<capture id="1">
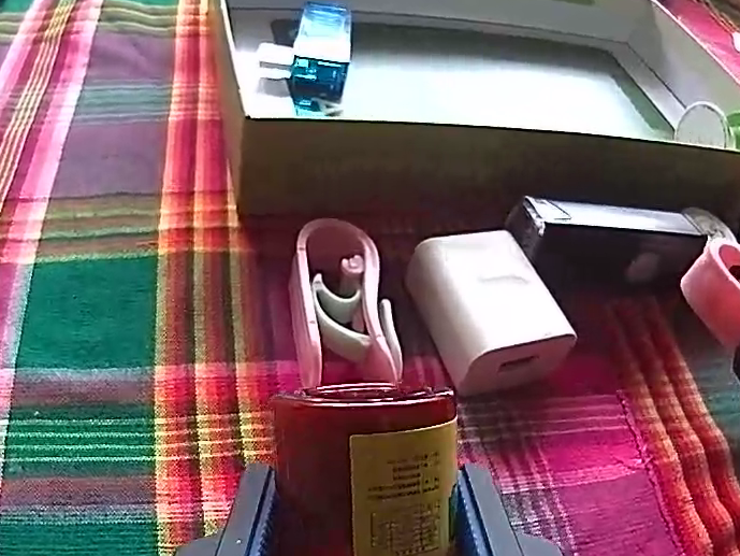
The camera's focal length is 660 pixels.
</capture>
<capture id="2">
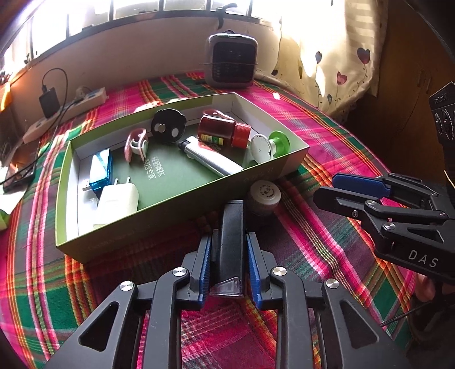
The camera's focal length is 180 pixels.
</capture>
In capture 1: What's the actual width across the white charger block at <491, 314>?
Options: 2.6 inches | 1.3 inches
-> 1.3 inches
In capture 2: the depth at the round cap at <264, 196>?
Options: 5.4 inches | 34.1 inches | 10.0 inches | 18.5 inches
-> 5.4 inches
